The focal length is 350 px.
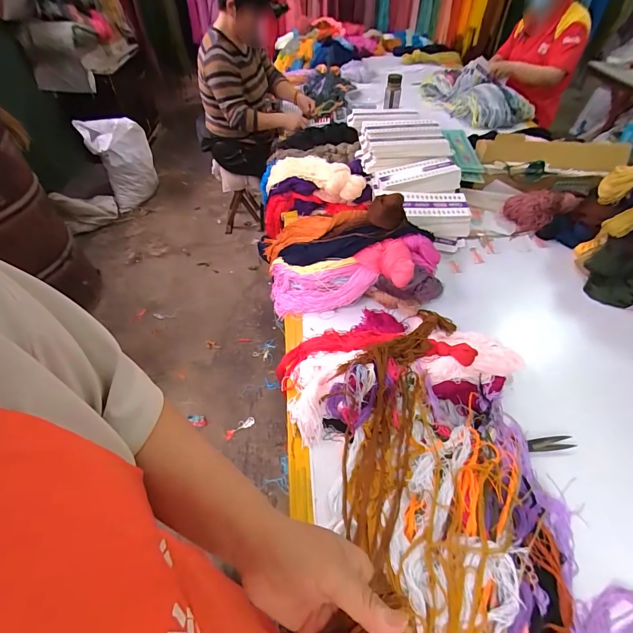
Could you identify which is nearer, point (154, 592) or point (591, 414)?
point (154, 592)

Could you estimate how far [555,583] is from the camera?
1.673 ft

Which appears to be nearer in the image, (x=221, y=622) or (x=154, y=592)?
(x=154, y=592)

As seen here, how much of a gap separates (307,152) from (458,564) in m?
1.294

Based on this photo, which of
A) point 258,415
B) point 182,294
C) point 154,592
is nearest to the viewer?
point 154,592

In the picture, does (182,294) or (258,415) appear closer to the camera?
(258,415)

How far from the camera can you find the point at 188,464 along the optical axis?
1.038ft

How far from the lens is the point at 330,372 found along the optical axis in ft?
2.391

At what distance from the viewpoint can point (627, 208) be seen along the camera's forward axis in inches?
37.09

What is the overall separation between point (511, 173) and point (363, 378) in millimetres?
1042

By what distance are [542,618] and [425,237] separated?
0.710 meters

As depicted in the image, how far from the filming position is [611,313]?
937 millimetres

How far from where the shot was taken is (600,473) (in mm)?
649

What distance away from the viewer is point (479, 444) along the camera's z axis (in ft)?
2.091

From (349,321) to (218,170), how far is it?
1.441 m

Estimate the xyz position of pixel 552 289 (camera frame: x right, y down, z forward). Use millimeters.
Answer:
(668, -77, 996)

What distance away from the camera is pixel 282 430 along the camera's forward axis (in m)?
1.374

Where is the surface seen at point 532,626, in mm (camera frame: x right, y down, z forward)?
(288, 414, 471)

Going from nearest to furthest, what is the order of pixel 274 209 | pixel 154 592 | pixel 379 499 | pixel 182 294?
1. pixel 154 592
2. pixel 379 499
3. pixel 274 209
4. pixel 182 294

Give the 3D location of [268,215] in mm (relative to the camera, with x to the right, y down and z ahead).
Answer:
(-171, -359, 1251)

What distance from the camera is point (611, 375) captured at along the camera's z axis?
0.801 m

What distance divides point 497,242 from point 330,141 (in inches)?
27.90

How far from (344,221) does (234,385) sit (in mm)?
936
